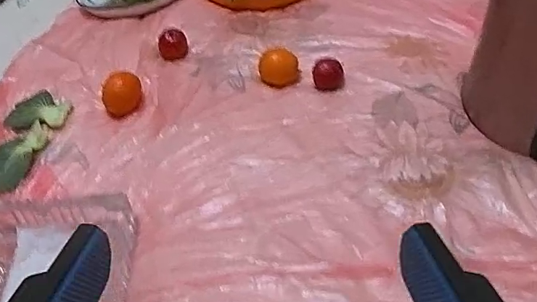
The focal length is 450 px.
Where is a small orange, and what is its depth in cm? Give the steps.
Location: (120, 88)
Edge pixels: (122, 71), (122, 116)
Span in the image = 116 - 71 = 45 px
True span ≈ 4.5 cm
Depth = focal length * true span / span in the image = 450 * 4.5 / 45 = 45.0 cm
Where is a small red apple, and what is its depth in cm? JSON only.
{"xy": [173, 42], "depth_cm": 49.8}
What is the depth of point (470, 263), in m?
0.267
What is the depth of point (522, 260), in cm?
26.0
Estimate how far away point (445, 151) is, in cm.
35.8
